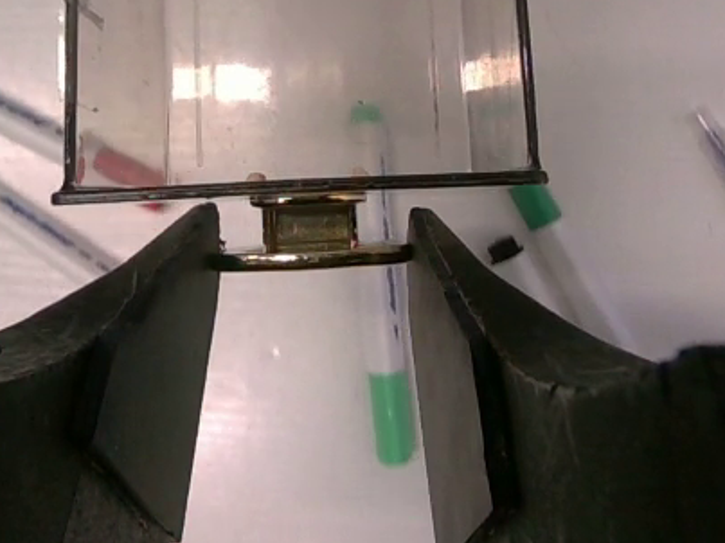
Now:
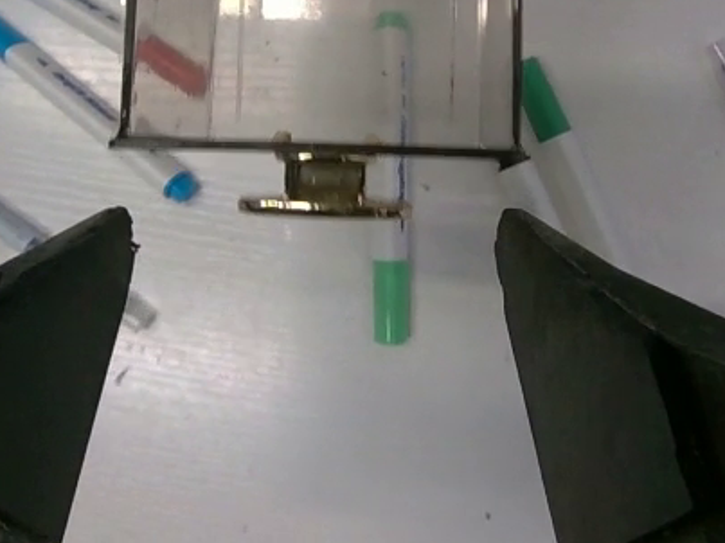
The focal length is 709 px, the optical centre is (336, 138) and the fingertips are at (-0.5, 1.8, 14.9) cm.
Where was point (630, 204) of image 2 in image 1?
[630, 287]
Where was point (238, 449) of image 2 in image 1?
out of view
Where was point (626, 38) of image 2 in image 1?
[609, 113]
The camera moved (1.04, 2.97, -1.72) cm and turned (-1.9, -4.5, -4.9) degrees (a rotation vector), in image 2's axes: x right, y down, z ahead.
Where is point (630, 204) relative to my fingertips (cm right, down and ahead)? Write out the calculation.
Match in image 1: (630, 287)
Lens distortion: small
Without the rotation = (630, 287) rotated by (1.9, 4.5, 4.9) degrees = (682, 295)
Parallax in y = 295 - 204 = 91 px
Pixels from centre = 295 - 138 = 157 px
Depth = (focal length * move down - pixels from centre * move ahead) / parallax = (709 * 2.97 - 157 * (-1.72)) / 91 = (2105.73 - (-270.04)) / 91 = 2375.77 / 91 = 26.1 cm
Right of the camera = (x - centre x) * depth / focal length = (630 - 336) * 26.1 / 709 = 10.8 cm
Down from the camera = (y - centre y) * depth / focal length = (204 - 138) * 26.1 / 709 = 2.4 cm
Offset = (right, down, depth) - fingertips = (10.8, 2.4, 26.1) - (-0.5, 1.8, 14.9) = (11.3, 0.6, 11.2) cm
Is that point where the fingertips would close? no
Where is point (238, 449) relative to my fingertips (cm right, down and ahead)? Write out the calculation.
Match in image 1: out of view, so can't triangulate
Estimated depth ≈ 26.4 cm
Right of the camera = (x - centre x) * depth / focal length = (238 - 336) * 26.4 / 709 = -3.6 cm
Down from the camera = (y - centre y) * depth / focal length = (449 - 138) * 26.4 / 709 = 11.6 cm
Offset = (right, down, depth) - fingertips = (-3.6, 11.6, 26.4) - (-0.5, 1.8, 14.9) = (-3.1, 9.8, 11.5) cm
Is that point where the fingertips would close? no
